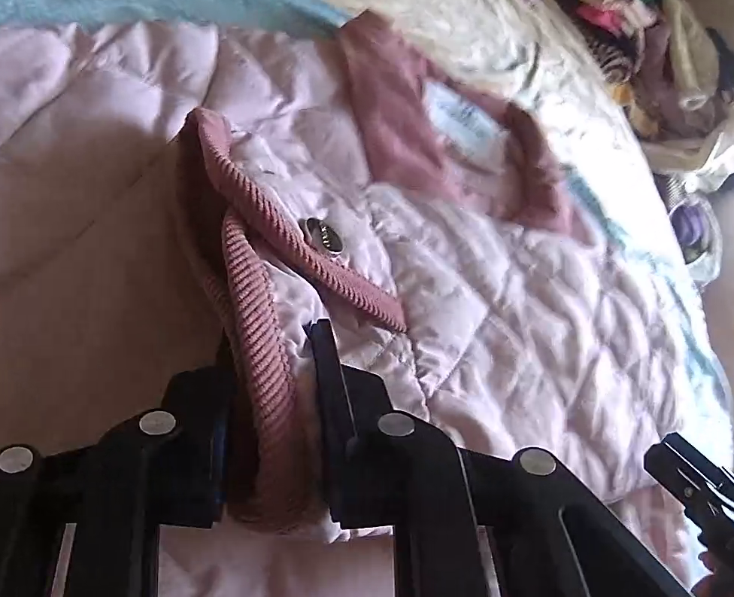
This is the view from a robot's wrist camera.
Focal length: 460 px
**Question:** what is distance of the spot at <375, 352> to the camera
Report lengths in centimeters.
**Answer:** 16

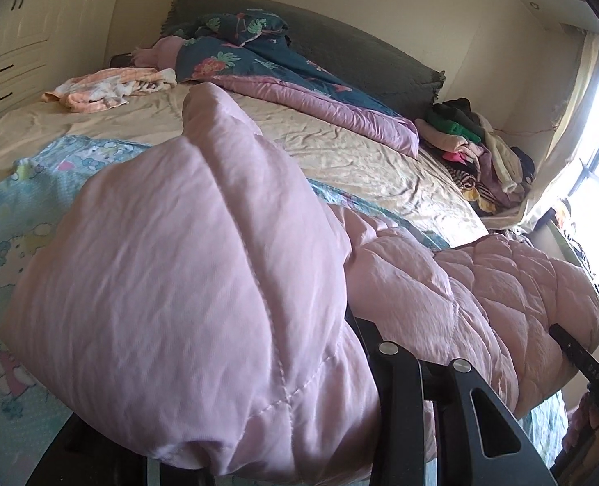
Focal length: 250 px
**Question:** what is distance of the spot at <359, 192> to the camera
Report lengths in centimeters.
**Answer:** 57

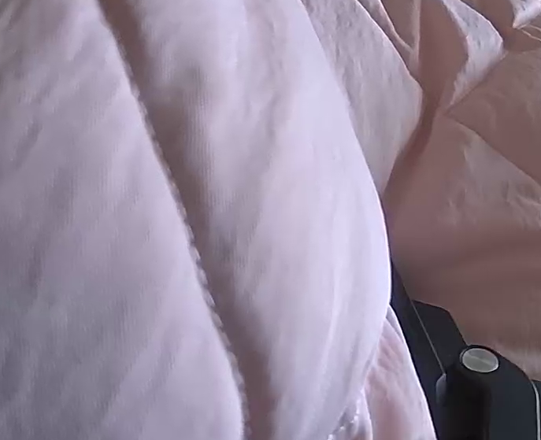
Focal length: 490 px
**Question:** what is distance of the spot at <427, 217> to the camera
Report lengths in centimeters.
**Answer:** 12

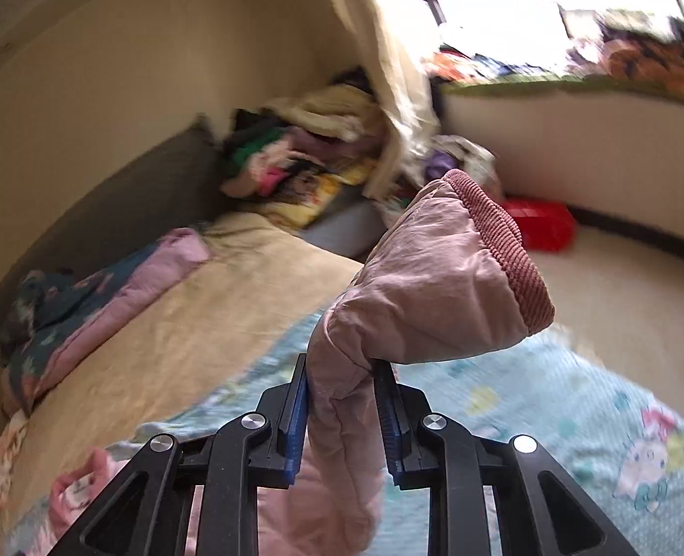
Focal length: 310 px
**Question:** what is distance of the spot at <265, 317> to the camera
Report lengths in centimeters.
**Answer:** 56

